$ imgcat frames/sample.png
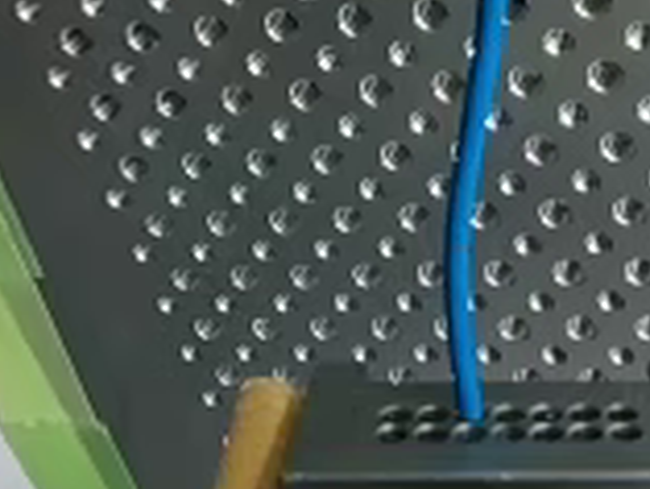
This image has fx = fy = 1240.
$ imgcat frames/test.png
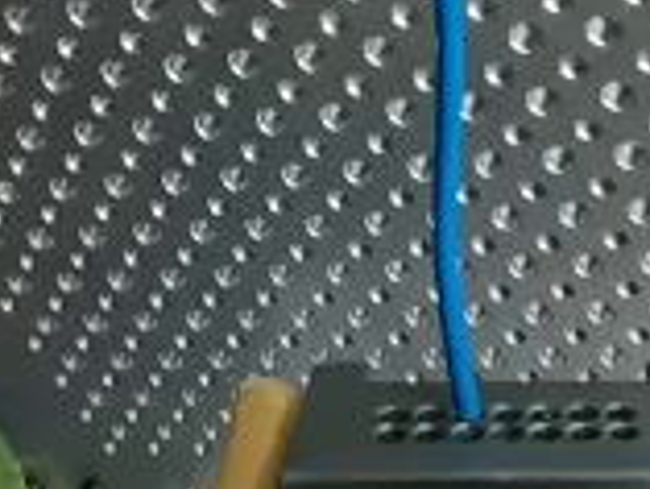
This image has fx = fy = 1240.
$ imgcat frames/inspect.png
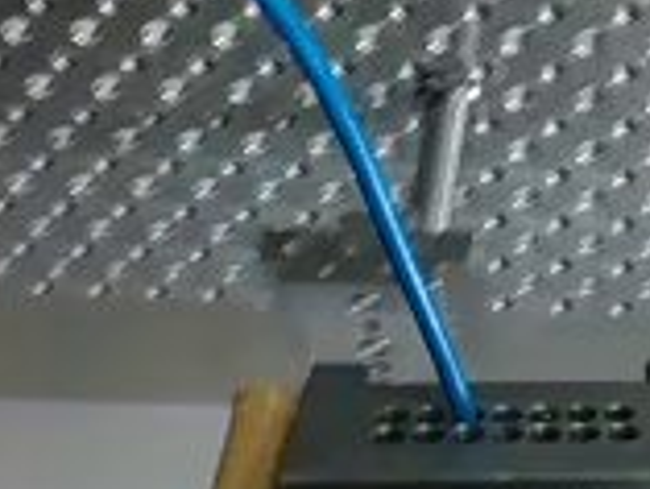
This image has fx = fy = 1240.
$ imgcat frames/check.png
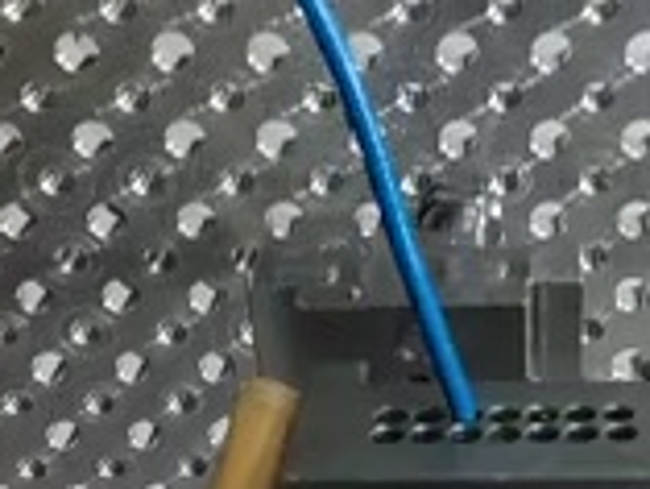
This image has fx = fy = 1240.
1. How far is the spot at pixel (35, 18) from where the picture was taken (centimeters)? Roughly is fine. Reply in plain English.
The depth is 27 cm.
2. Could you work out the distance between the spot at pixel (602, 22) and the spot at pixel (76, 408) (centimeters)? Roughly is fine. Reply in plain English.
It's about 16 cm.
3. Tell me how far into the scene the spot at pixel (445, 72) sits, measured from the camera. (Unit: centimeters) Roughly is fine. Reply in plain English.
27 cm.
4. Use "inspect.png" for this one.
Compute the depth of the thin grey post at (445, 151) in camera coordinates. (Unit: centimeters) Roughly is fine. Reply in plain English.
The depth is 35 cm.
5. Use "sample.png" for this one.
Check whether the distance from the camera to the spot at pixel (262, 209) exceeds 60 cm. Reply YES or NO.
NO.
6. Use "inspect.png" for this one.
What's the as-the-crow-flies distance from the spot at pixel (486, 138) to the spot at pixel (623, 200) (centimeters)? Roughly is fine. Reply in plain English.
5 cm
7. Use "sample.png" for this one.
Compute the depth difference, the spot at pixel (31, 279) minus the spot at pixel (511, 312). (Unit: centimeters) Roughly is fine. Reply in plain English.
6 cm behind.
